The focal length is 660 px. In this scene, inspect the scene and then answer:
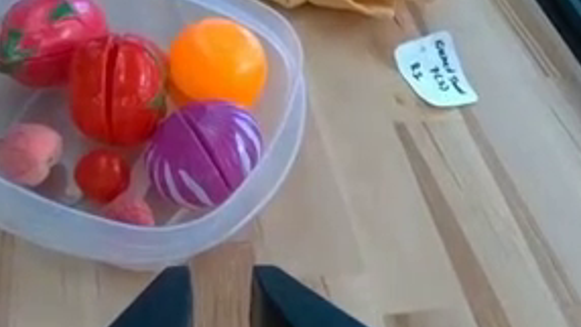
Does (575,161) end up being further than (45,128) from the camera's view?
Yes

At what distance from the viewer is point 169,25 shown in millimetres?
365

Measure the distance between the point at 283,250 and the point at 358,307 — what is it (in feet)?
0.14

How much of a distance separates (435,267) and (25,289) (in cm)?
19.7

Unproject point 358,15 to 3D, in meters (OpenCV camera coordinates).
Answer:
(0.042, -0.097, 0.453)

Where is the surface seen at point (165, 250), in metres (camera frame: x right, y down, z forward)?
(-0.056, 0.039, 0.289)

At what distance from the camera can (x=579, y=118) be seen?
43.3cm

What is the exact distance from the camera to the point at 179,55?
1.097 ft

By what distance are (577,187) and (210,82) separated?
8.39 inches

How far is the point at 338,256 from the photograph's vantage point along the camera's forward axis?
330mm

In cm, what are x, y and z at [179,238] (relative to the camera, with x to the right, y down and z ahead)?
(-4.9, 3.3, 28.6)

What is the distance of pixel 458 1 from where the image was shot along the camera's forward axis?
19.04 inches

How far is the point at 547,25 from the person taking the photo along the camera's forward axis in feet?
1.59

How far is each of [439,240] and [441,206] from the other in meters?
0.02

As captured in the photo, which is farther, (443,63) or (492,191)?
(443,63)

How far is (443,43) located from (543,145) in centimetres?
8.9

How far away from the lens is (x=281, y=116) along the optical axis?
0.35 meters

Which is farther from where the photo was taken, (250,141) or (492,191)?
(492,191)

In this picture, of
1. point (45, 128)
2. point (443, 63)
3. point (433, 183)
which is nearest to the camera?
point (45, 128)

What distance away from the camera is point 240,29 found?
34.7 centimetres

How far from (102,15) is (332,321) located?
0.28 meters

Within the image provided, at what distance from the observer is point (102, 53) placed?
0.990 feet

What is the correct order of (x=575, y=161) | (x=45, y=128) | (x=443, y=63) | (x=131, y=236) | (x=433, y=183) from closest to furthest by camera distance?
(x=131, y=236), (x=45, y=128), (x=433, y=183), (x=575, y=161), (x=443, y=63)
